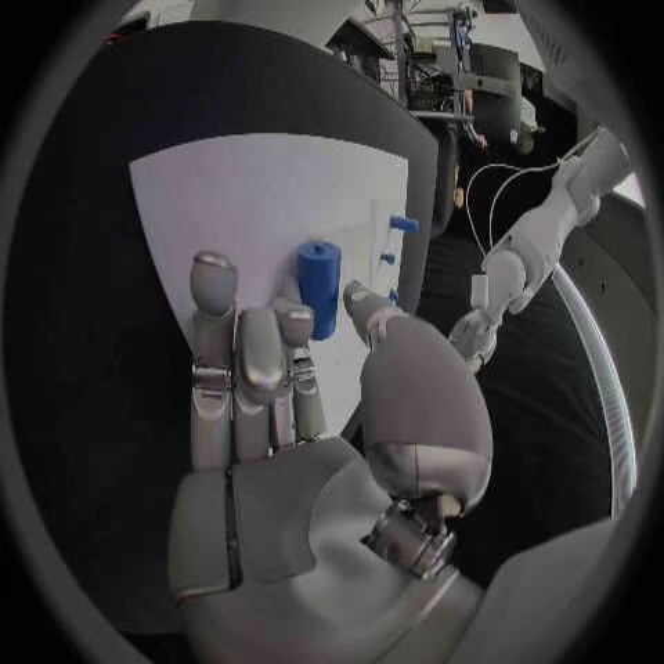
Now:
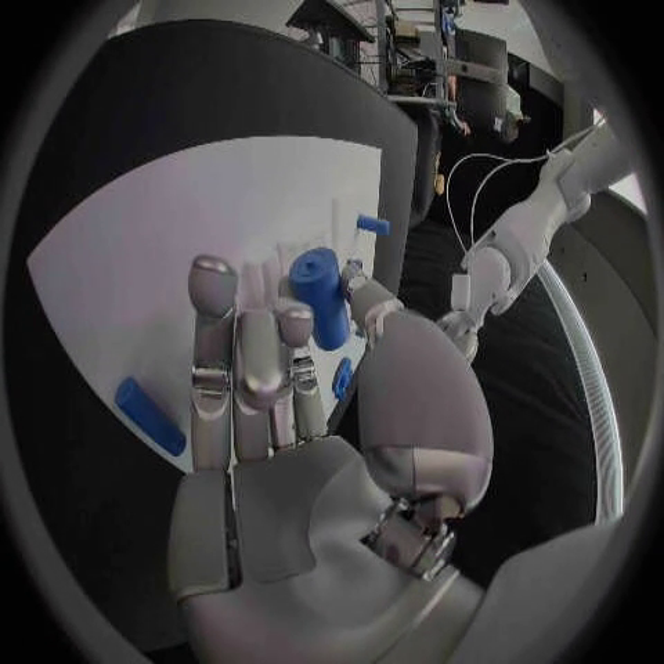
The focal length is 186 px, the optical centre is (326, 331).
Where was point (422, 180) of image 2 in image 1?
[443, 192]
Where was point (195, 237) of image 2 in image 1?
[275, 204]
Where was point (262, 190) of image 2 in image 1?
[322, 180]
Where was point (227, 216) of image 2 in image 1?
[298, 194]
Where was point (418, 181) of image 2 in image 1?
[439, 193]
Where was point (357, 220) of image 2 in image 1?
[390, 220]
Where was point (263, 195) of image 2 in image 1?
[323, 184]
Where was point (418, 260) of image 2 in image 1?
[438, 272]
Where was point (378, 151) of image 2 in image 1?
[404, 160]
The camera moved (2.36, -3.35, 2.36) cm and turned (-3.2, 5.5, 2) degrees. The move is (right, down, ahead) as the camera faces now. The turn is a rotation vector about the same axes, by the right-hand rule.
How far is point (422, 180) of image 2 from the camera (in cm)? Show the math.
Same point in image 1: (443, 192)
Lens distortion: too large to triangulate
Depth ~ 107.4 cm
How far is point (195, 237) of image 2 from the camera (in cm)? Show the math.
Same point in image 1: (275, 204)
Lens distortion: too large to triangulate
Depth ~ 8.2 cm
